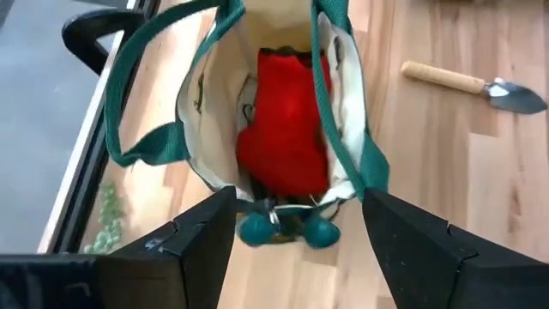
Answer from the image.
Depth order question: does the spot at column 225, row 193 come after the spot at column 377, row 49 going away from the camera? (yes/no) -> No
Tell me the distance from the viewpoint to the spot at column 534, row 60. (in cm) No need to be exact. Don't use digits. -> Thirty-four centimetres
Tell me the distance between the camera and the spot at column 238, row 39. (in cm) No need to be exact. Don't use digits. -> Twenty-four centimetres
Depth of the spot at column 232, row 218 from the viewer, in cm? No need to be exact. Don't use digits. -> Nine centimetres
